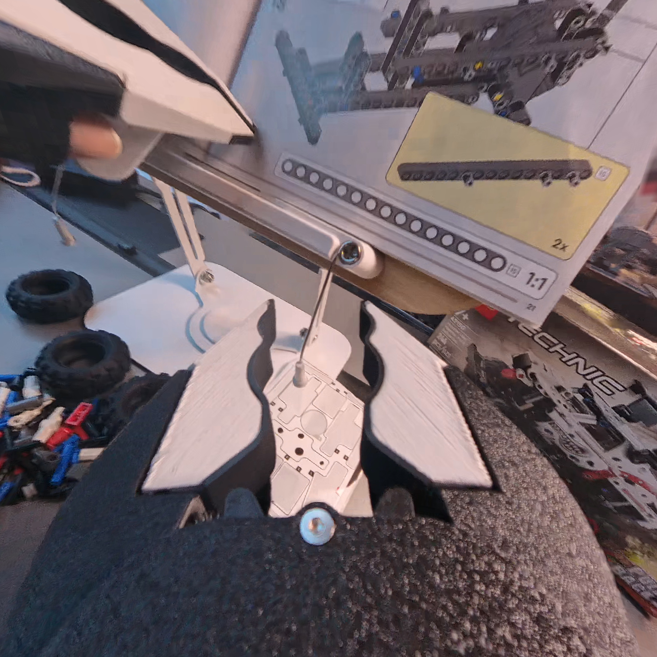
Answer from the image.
### Quick one: depth of the white book stand at x=233, y=309? I need it in centimeters. Number only.
31.8

### Quick one: depth of point x=413, y=15? I need it in centimeters. Number only.
13.5

### Quick one: depth of point x=488, y=87? I need it in centimeters. Number only.
13.1

### Quick one: depth of the toy box at x=566, y=413? I need it in centimeters. Number only.
24.1

